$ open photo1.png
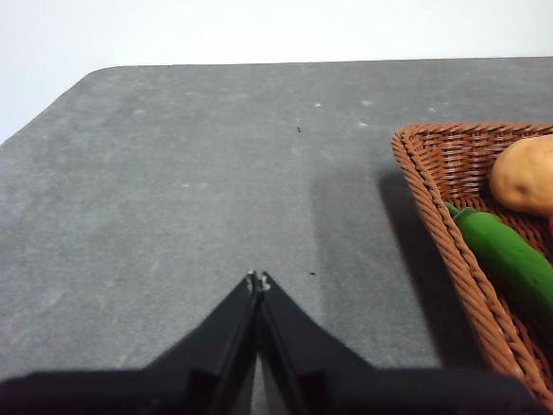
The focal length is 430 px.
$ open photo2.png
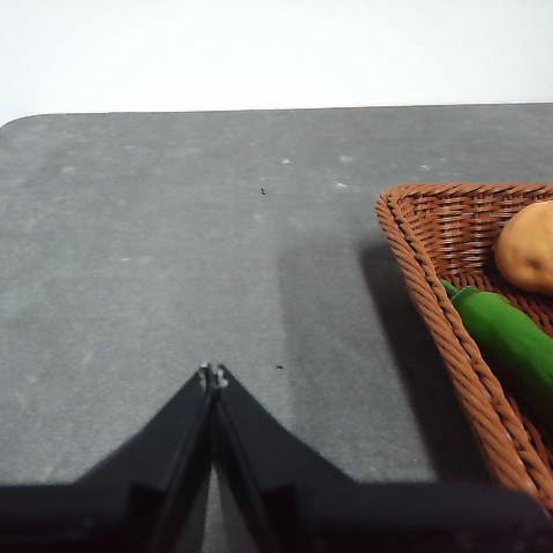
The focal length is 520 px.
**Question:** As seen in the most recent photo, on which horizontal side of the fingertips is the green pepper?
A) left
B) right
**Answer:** B

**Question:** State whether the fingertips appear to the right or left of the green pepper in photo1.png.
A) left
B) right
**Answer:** A

